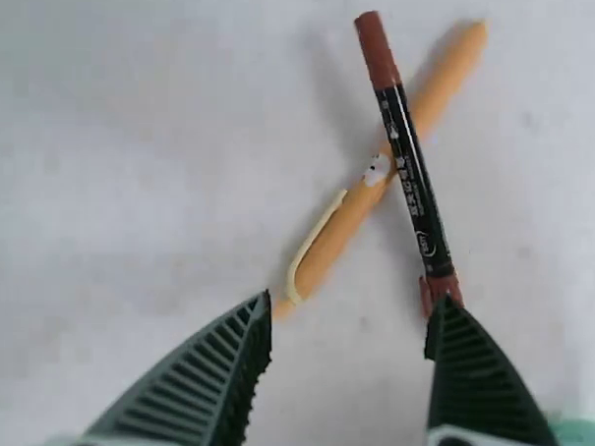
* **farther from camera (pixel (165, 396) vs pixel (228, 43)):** Pixel (228, 43)
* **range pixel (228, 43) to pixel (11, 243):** 121 mm
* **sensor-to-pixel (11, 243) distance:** 184 mm
